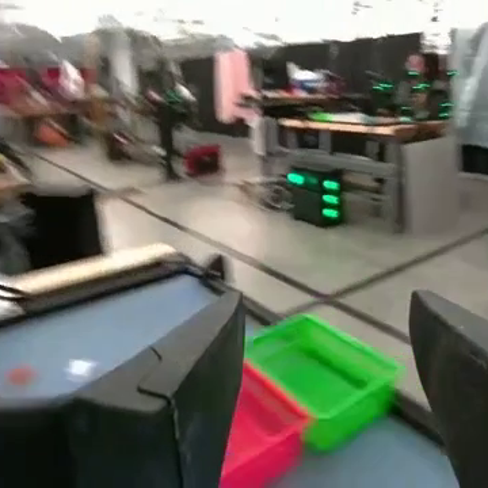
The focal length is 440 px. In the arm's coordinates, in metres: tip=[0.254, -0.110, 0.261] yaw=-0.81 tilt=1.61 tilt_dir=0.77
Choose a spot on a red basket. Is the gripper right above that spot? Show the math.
Red basket: pixel (263, 452)
Spot straight below the gripper: below the picture
Gap right in the picture ≈ -0.028 m
Gap up in the picture ≈ 0.181 m
Picture right, in the arm's axes = (cos(yaw), sin(yaw)) = (cos(-0.81), sin(-0.81)) = (0.689, -0.724)
Picture up, in the arm's axes = (-sin(yaw), cos(yaw)) = (0.724, 0.689)
Move = gap right × picture right + gap up × picture up = -0.028 × (0.689, -0.724) + 0.181 × (0.724, 0.689) = (0.112, 0.145) m
Target = tip + move = (0.254, -0.110) + (0.112, 0.145) = (0.366, 0.035) m
Length of the move = √(0.112² + 0.145²) = 0.183 m
Lined up (within 0.02 m)? 0.183 ≥ 0.02, so no
